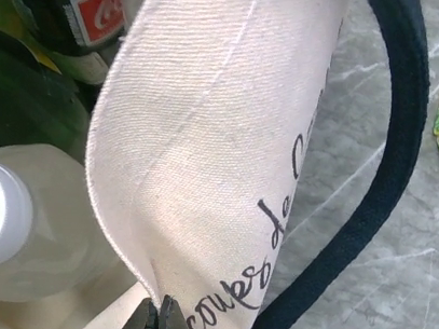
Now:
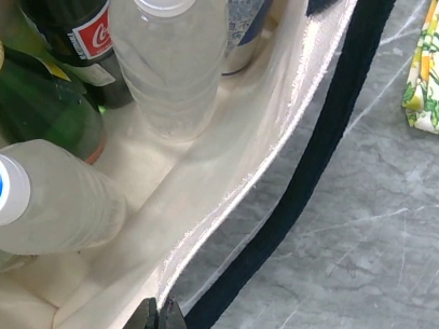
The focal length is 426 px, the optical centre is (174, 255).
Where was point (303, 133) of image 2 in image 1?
[323, 157]
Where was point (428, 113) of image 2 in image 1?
out of view
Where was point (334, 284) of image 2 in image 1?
out of view
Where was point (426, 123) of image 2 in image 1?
out of view
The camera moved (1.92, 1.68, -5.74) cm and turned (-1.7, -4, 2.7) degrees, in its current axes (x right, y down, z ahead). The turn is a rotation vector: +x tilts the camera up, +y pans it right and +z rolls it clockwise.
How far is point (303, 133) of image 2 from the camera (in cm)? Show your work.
Match in image 1: (323, 157)
Lens distortion: small
Corrected for the turn = (323, 157) rotated by (1.7, 4, -2.7) degrees = (353, 133)
Shift in x = 353 − 303 = 50 px
Pixels from centre = 353 − 174 = 179 px
Depth = (focal length × move right − pixels from centre × move ahead) ÷ shift = (426 × 1.92 − 179 × (-5.74)) ÷ 50 = (817.92 − (-1027.46)) ÷ 50 = 1845.38 ÷ 50 = 36.9 cm
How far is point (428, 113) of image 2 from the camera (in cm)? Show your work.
Match in image 1: out of view, so can't triangulate
Depth ≈ 33.6 cm
